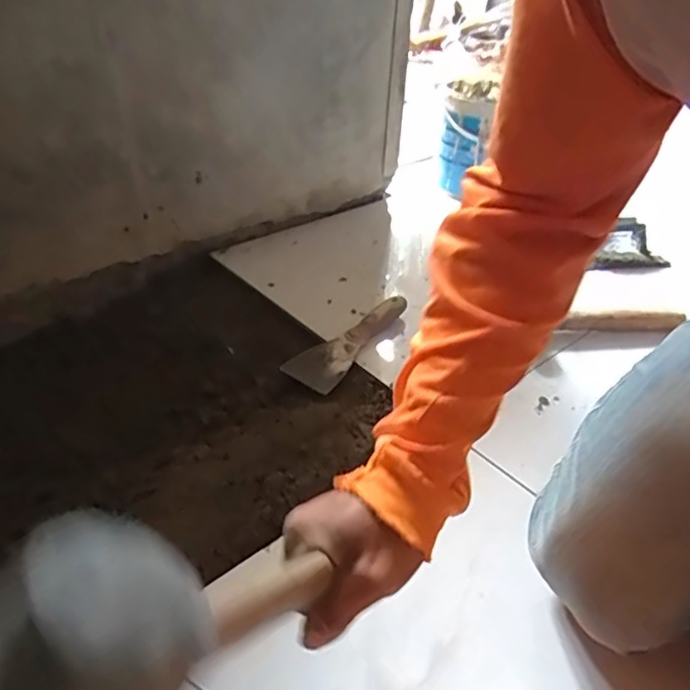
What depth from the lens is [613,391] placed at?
1.537 ft

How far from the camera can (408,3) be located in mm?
989

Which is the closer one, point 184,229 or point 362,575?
point 362,575

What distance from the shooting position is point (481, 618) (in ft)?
1.52

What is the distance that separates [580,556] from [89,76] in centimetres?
70.5

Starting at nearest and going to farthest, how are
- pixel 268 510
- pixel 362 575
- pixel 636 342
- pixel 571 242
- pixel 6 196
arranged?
pixel 362 575
pixel 571 242
pixel 268 510
pixel 6 196
pixel 636 342

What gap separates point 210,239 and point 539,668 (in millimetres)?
732

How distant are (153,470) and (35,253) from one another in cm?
37.9

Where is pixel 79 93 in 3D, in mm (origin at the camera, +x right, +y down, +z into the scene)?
(-311, -295, 679)

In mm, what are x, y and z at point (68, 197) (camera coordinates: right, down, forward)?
(-360, -192, 752)

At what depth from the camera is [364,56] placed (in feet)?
3.18

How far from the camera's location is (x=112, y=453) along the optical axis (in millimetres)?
633

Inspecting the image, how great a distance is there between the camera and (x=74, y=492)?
55.9 centimetres

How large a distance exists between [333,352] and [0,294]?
44.4 centimetres

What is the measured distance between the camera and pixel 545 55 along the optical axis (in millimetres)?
305

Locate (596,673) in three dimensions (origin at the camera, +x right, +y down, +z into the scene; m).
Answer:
(0.187, 0.244, 0.430)

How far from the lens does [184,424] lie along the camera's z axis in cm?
65.5

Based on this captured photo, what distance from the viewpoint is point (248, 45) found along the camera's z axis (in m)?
0.81

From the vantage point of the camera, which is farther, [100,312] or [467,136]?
[467,136]

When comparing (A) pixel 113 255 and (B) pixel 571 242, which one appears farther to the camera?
(A) pixel 113 255

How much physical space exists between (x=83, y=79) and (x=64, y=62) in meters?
0.03

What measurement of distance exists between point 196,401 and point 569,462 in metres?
0.42

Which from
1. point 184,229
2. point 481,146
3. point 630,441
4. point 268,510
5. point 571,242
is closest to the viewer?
point 571,242
